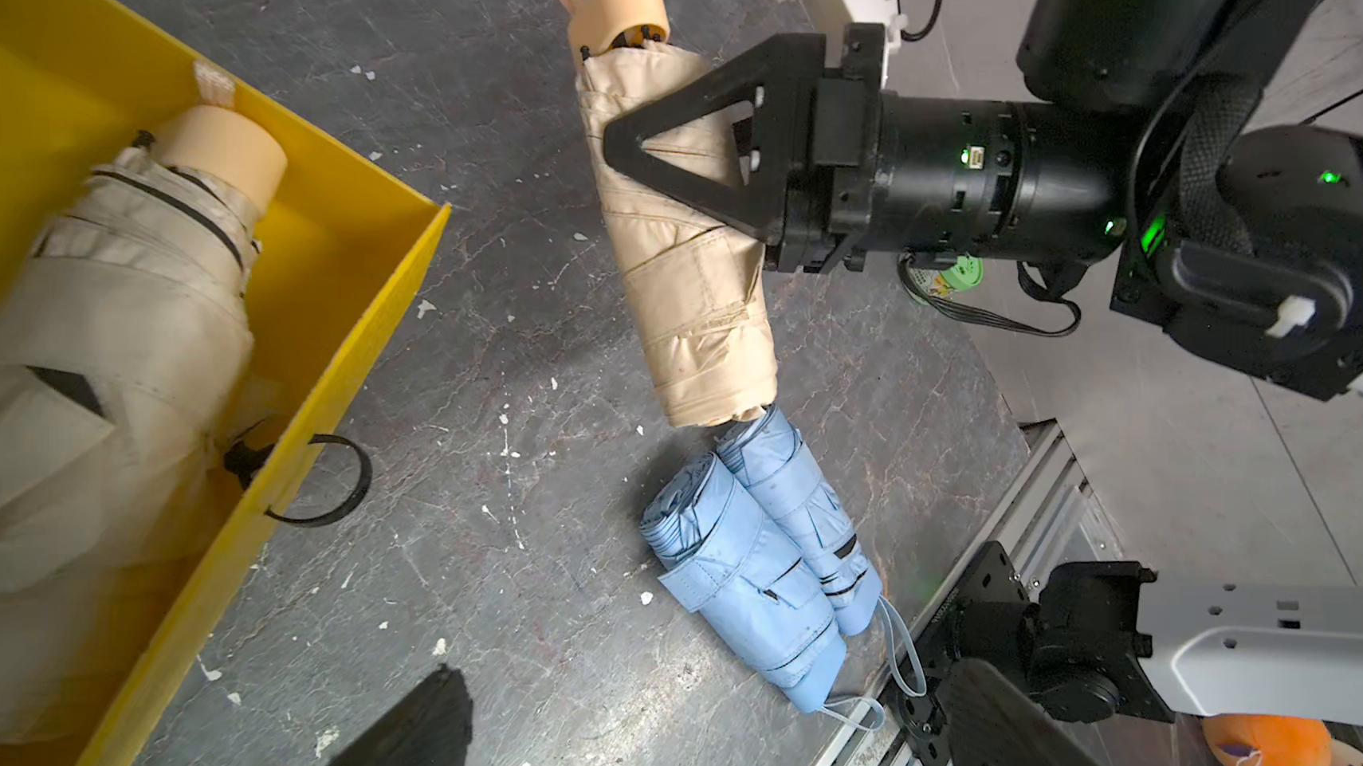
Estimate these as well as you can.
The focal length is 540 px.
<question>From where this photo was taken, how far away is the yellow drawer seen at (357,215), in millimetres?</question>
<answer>202 mm</answer>
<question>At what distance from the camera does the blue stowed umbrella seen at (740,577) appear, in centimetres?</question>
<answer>31.5 cm</answer>
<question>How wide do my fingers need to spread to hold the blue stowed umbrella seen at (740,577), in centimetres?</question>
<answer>6.9 cm</answer>
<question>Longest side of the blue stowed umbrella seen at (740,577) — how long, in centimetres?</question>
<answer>16.5 cm</answer>
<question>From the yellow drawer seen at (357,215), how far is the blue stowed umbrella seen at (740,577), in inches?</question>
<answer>9.8 in</answer>
